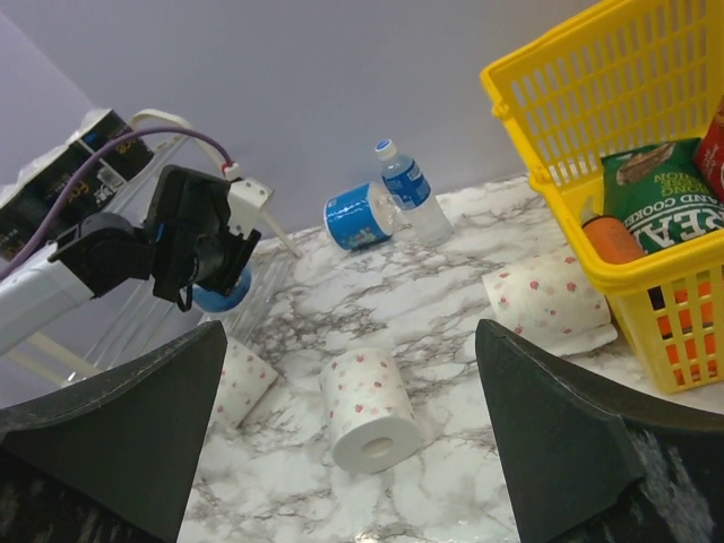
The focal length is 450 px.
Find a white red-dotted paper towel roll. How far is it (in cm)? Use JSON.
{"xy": [368, 407], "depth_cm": 51.1}
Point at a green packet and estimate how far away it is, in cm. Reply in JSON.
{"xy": [657, 192], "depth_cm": 52.8}
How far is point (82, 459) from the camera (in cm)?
7.5
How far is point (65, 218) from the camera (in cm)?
70.5
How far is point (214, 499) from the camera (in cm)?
67.1
